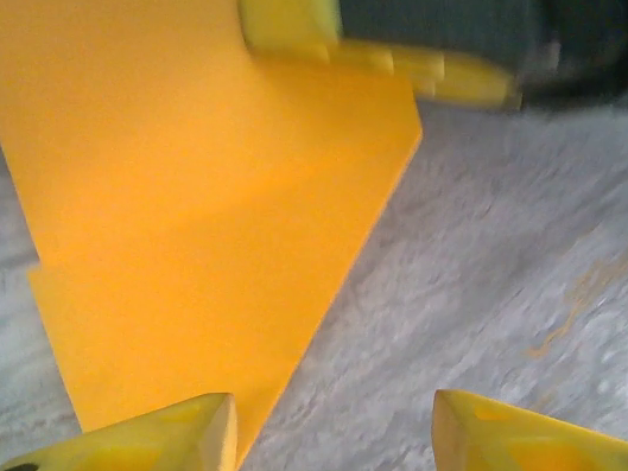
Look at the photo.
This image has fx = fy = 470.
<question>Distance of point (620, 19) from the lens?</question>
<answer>It's about 7.2 centimetres away.</answer>
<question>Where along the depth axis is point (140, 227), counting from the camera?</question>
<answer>Close to 12.5 centimetres.</answer>
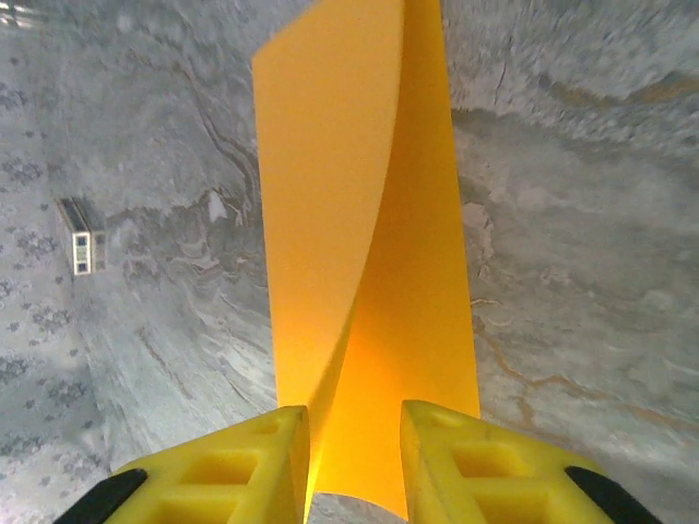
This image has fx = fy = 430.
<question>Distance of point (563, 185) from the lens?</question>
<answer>It's about 10.5 centimetres away.</answer>
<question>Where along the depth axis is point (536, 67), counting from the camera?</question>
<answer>Close to 10.5 centimetres.</answer>
